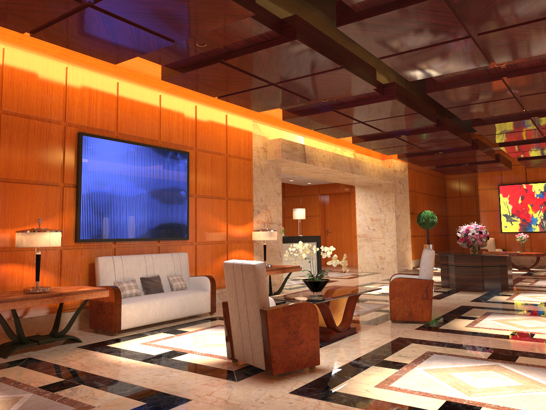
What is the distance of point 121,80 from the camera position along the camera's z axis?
22.8ft

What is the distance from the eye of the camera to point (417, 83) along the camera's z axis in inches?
373

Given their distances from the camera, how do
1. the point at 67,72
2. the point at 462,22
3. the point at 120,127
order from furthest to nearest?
the point at 120,127, the point at 67,72, the point at 462,22

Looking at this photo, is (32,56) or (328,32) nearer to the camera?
(32,56)

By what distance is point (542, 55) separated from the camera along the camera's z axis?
5.95 m

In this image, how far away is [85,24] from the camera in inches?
184

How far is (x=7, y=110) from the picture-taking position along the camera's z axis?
557 centimetres

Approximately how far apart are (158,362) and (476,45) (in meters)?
4.79

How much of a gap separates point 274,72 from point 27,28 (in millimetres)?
2850

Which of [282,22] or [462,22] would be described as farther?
[282,22]

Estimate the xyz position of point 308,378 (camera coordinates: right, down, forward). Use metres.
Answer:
(0.29, 1.59, 3.92)

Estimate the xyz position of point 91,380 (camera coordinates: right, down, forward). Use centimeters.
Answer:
(-152, 162, 395)

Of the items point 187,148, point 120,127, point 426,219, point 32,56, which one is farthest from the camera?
point 426,219

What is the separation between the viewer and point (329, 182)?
16.2 metres

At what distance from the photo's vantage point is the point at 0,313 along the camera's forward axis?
198 inches

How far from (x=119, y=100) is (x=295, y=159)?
426 cm

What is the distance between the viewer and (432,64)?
5925 mm

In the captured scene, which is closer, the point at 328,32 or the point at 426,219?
the point at 328,32

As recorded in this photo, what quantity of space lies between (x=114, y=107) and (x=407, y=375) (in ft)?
17.1

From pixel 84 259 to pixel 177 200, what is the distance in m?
1.81

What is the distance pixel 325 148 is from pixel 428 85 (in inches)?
194

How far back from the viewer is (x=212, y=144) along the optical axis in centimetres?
844

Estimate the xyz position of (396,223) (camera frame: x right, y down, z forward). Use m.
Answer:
(3.80, 1.17, 14.56)
